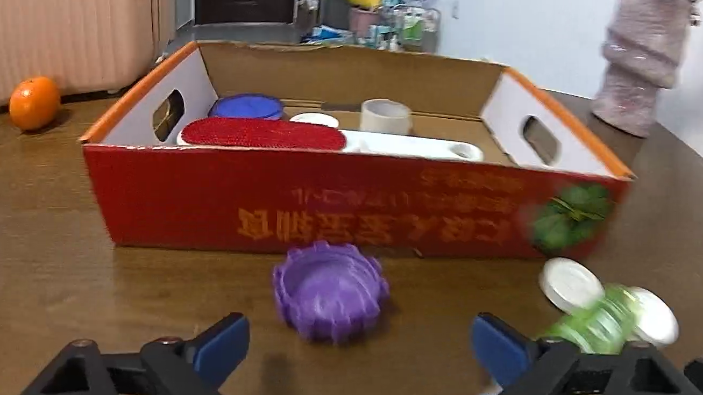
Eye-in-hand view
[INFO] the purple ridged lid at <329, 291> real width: 2.0 inches
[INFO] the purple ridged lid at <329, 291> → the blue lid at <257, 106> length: 9.0 inches
